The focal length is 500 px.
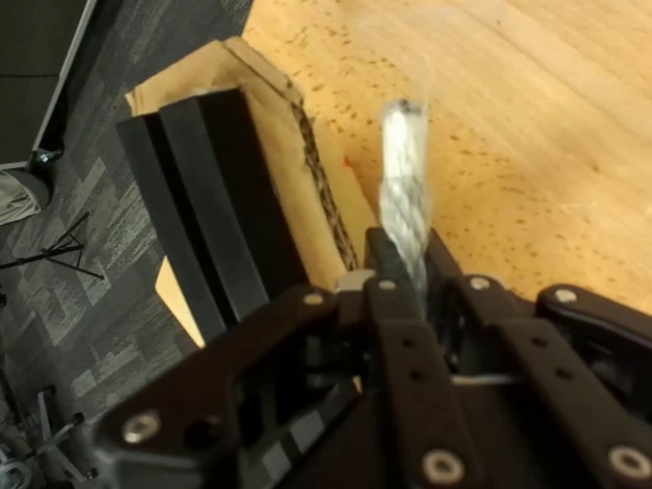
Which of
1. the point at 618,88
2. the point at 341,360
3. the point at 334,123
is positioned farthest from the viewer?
the point at 334,123

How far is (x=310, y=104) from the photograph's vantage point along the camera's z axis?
269 mm

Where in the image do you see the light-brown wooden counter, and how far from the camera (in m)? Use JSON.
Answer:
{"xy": [550, 170], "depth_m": 0.197}

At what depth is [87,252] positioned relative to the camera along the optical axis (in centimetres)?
222.4

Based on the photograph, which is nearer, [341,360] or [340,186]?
[341,360]

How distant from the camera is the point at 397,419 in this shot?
7.4 centimetres

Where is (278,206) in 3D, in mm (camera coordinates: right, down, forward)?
(-17, -14, 179)

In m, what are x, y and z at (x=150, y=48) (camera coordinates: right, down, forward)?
(-0.566, -0.633, 1.606)

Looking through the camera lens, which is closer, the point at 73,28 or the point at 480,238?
the point at 480,238

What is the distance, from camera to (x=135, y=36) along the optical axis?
1.657 meters

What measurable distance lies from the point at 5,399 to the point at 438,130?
3.941 m

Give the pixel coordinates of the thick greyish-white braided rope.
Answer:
(405, 206)

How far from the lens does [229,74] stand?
0.563ft

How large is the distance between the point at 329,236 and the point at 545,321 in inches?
3.50

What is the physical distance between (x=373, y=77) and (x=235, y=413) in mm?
195

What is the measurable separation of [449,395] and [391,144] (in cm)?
9.5

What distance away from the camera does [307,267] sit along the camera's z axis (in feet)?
0.597

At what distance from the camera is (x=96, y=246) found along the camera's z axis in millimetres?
2152

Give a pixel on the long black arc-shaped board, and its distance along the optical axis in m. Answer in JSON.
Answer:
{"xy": [219, 206], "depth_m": 0.173}

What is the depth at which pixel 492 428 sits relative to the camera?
3.26 inches
